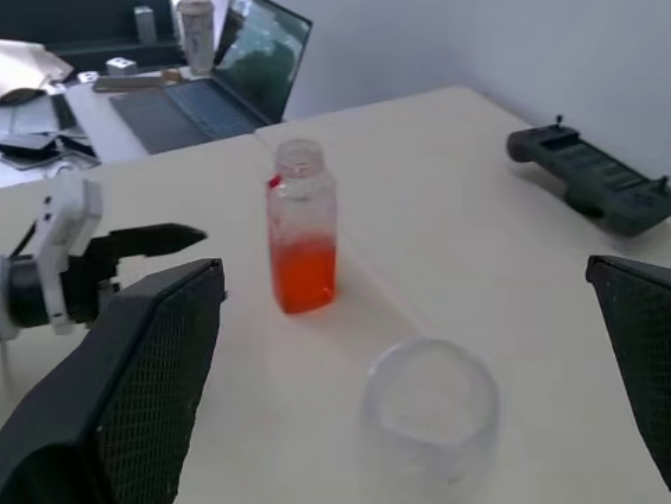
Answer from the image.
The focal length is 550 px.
When the spot at (424, 274) and the spot at (151, 465) are compared by camera distance, the farther is the spot at (424, 274).
As far as I can tell, the spot at (20, 376) is 44 centimetres from the camera.
From the viewpoint of this photo, the spot at (324, 325) is 50 centimetres away.
From where the picture was taken, the spot at (647, 345) is about 8 centimetres away.
Taking depth into account, the spot at (324, 325) and the spot at (151, 465) are 43 centimetres apart.
Measured from the camera, the spot at (81, 104) is 120 centimetres away.
The distance between the camera and the spot at (0, 191) comes out to 65 centimetres.
